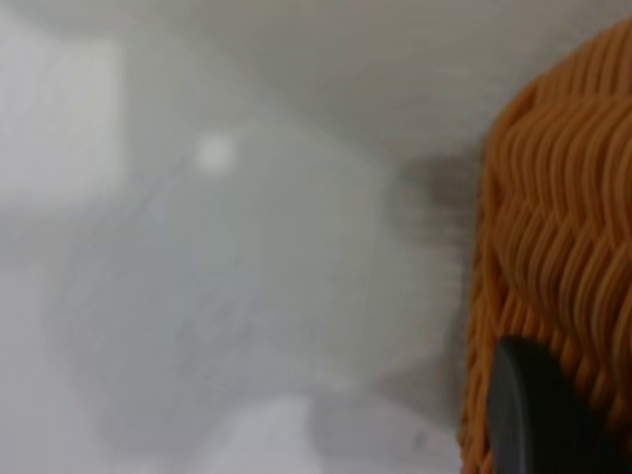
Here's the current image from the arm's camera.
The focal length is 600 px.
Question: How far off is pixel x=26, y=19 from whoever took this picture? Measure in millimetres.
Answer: 141

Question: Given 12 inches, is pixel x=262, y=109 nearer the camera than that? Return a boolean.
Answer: True

